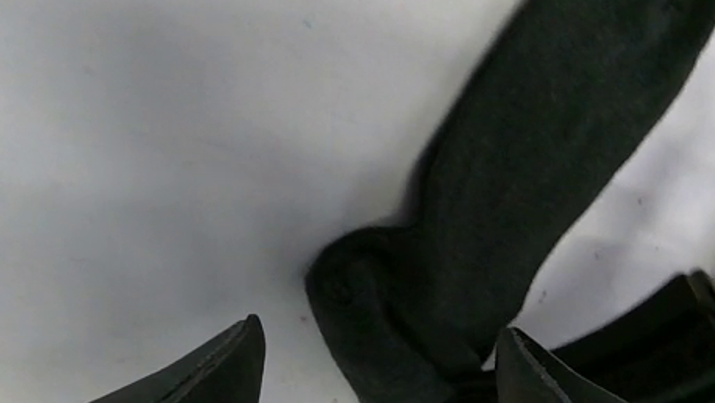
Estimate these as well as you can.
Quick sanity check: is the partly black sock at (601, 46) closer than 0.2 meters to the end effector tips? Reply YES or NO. YES
